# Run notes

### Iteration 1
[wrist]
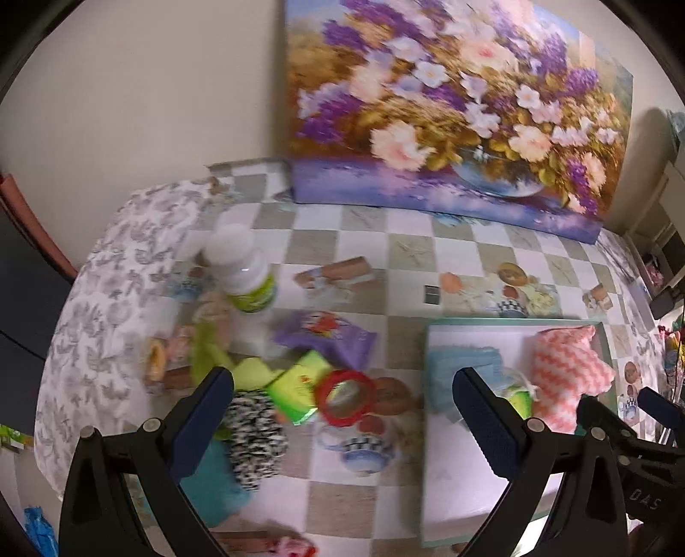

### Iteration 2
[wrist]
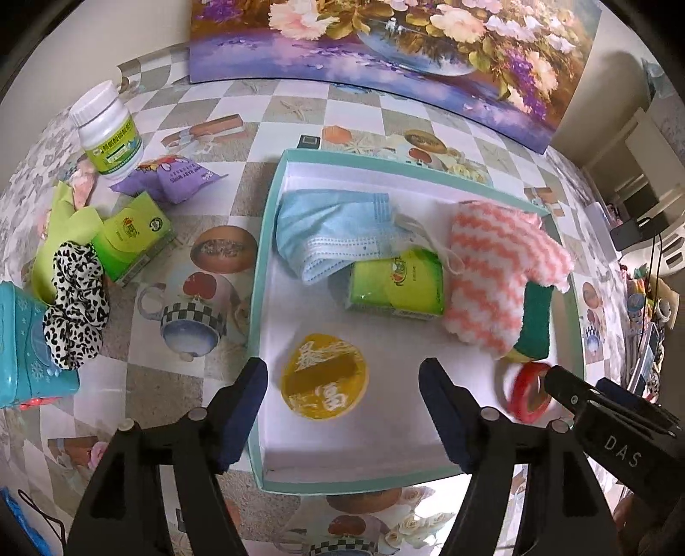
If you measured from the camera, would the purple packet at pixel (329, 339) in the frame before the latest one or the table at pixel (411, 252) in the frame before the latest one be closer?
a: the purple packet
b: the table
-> a
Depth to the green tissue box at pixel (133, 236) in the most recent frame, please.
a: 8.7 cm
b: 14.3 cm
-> b
